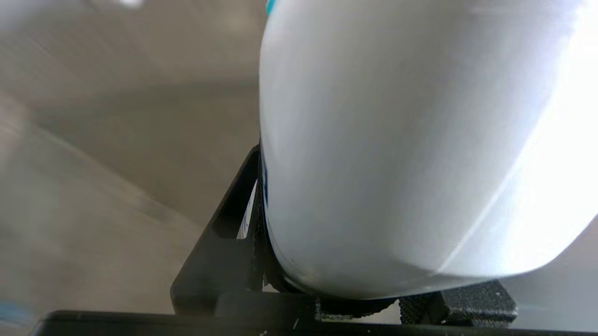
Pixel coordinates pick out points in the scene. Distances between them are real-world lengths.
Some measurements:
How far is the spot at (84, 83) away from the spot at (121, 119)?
9.4 cm
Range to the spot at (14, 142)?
70.3 cm
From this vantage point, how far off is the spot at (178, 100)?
61.9 cm
